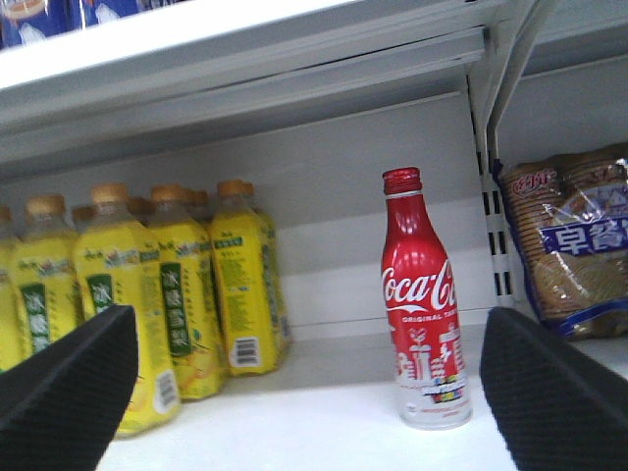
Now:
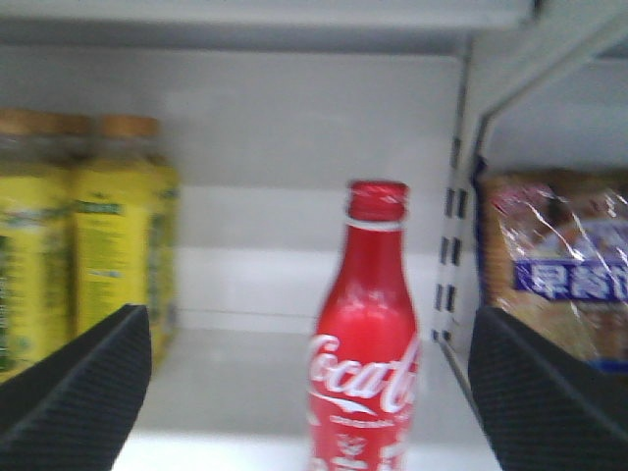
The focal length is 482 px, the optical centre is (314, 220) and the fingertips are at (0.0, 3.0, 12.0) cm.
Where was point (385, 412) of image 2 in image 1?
[434, 309]
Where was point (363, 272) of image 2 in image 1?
[401, 224]
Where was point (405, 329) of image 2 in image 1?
[437, 254]
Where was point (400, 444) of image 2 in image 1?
[450, 332]
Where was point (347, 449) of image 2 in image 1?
[416, 338]
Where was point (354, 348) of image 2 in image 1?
[405, 270]
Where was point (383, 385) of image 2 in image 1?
[428, 290]
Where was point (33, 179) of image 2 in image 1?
[187, 225]
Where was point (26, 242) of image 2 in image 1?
[189, 265]
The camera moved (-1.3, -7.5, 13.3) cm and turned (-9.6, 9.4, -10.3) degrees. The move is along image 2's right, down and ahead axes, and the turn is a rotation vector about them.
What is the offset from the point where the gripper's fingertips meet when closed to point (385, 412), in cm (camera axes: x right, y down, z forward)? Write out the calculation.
Same point in image 1: (434, 309)
Lens distortion: small
Corrected for the turn = (434, 309) rotated by (9.6, -9.4, 10.3) degrees = (342, 238)
Shift in y = 238 - 412 = -174 px
Pixels from centre = 238 - 220 = 18 px
Depth = (focal length * move down - pixels from centre * move ahead) / shift = (482 * (-7.5) - 18 * 13.3) / (-174) = (-3615 - 239.4) / (-174) = -3854.4 / (-174) = 22.2 cm
Right of the camera = (x - centre x) * depth / focal length = (385 - 314) * 22.2 / 482 = 3.3 cm
Down from the camera = (y - centre y) * depth / focal length = (412 - 220) * 22.2 / 482 = 8.8 cm
Offset = (right, down, depth) - fingertips = (3.3, 8.8, 22.2) - (0.0, 3.0, 12.0) = (3.3, 5.8, 10.2) cm
Between the fingers? no
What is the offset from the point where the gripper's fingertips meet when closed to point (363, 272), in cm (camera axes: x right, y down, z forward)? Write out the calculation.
Same point in image 1: (401, 224)
Lens distortion: small
Corrected for the turn = (401, 224) rotated by (9.6, -9.4, 10.3) degrees = (327, 152)
Shift in y = 152 - 272 = -120 px
Pixels from centre = 152 - 220 = -68 px
Depth = (focal length * move down - pixels from centre * move ahead) / shift = (482 * (-7.5) - (-68) * 13.3) / (-120) = (-3615 - (-904.4)) / (-120) = -2710.6 / (-120) = 22.6 cm
Right of the camera = (x - centre x) * depth / focal length = (363 - 314) * 22.6 / 482 = 2.3 cm
Down from the camera = (y - centre y) * depth / focal length = (272 - 220) * 22.6 / 482 = 2.4 cm
Offset = (right, down, depth) - fingertips = (2.3, 2.4, 22.6) - (0.0, 3.0, 12.0) = (2.3, -0.6, 10.6) cm
Between the fingers? no
